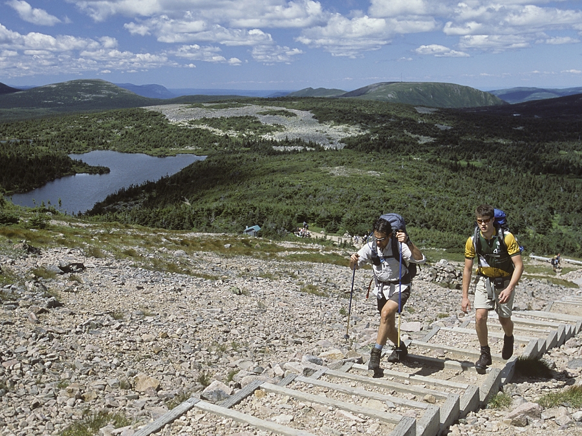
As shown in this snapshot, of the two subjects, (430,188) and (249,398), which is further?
(430,188)

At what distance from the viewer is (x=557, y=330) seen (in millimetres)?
11171

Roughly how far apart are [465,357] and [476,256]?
2.30m

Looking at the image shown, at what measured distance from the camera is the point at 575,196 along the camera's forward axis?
250 ft

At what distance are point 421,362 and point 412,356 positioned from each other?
18cm

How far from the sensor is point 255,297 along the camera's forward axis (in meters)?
16.0

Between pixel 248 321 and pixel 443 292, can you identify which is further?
pixel 443 292

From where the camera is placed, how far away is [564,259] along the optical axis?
4440 cm

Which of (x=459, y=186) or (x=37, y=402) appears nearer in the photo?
(x=37, y=402)

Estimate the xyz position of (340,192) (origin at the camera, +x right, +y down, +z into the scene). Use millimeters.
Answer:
(6239, -3203, 63961)

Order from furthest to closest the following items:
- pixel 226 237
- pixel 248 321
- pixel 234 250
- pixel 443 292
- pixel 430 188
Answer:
pixel 430 188 → pixel 226 237 → pixel 234 250 → pixel 443 292 → pixel 248 321

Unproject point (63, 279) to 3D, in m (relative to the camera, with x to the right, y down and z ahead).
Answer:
(-6.77, 1.83, 14.48)

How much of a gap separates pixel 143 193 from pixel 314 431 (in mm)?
73175

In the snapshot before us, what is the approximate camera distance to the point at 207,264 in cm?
2228

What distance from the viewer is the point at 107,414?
7.45 m

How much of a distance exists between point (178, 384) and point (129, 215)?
47.5 metres

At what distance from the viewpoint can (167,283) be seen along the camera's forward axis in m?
16.4

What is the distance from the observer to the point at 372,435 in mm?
5840

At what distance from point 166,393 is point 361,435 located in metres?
4.11

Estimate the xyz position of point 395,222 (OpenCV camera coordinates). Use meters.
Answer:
(1.68, 0.07, 8.16)

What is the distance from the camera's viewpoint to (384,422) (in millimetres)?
6165

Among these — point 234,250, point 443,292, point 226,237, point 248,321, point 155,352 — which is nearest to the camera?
point 155,352

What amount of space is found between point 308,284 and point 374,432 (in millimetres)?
13721
